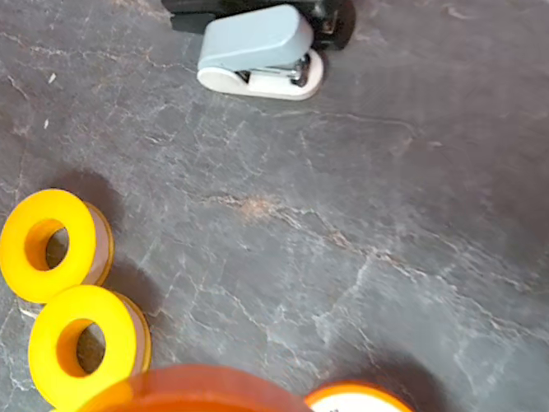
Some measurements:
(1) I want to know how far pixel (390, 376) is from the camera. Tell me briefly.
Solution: Estimated at 10.7 inches.
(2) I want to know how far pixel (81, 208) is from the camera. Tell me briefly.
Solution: Estimated at 11.2 inches.
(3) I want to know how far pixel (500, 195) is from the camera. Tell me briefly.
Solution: Estimated at 11.3 inches.
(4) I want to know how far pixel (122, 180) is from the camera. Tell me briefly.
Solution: Estimated at 12.3 inches.
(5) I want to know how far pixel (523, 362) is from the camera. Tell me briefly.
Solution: Estimated at 10.5 inches.
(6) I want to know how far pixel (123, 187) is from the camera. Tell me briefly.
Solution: Estimated at 12.2 inches.
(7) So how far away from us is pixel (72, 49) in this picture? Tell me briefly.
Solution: Approximately 13.3 inches.
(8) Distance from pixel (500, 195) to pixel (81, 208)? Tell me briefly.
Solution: Close to 8.3 inches.
